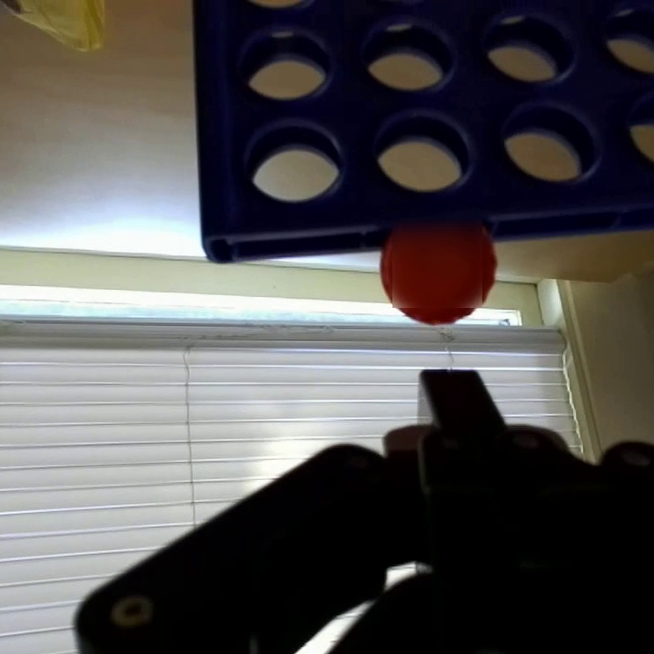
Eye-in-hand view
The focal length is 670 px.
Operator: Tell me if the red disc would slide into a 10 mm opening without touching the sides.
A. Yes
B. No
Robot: B. No
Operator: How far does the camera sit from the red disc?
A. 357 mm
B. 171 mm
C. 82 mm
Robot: B. 171 mm
